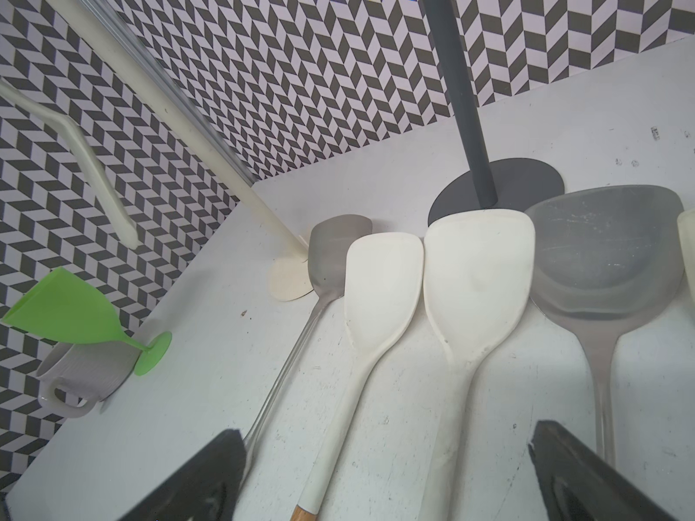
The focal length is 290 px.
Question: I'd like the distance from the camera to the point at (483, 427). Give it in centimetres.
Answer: 18.5 cm.

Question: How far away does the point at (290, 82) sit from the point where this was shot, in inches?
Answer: 22.0 in.

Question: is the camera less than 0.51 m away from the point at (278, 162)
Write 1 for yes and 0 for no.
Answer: 0

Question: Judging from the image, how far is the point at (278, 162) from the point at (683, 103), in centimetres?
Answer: 67.7 cm.

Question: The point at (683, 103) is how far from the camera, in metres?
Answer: 0.266 m.

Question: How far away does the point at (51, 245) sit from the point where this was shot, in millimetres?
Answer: 559 mm.

